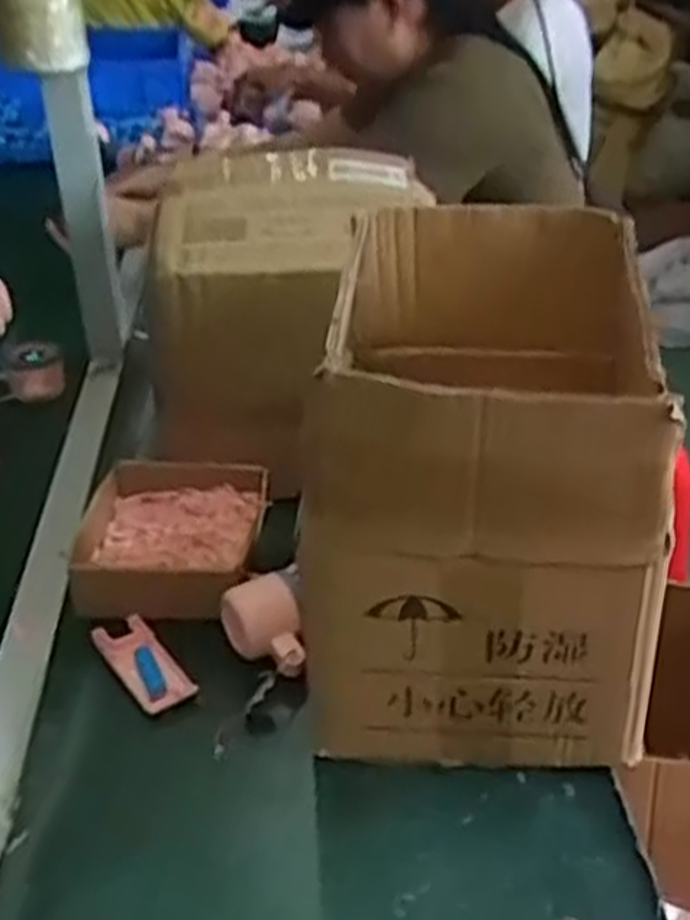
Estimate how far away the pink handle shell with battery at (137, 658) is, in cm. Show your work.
Opposite edges: (98, 626), (166, 710)
True span ≈ 8.2 cm
Apparent span = √((166 - 98)² + (710 - 626)²) = 108 px
Focal length ≈ 1050 px
Distance = focal length × true span / apparent span = 1050 × 8.2 / 108 = 79.7 cm
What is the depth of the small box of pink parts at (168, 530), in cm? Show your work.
Opposite edges: (74, 540), (256, 539)
True span ≈ 15.4 cm
Apparent span = √((256 - 74)² + (540 - 539)²) = 182 px
Distance = focal length × true span / apparent span = 1050 × 15.4 / 182 = 88.8 cm
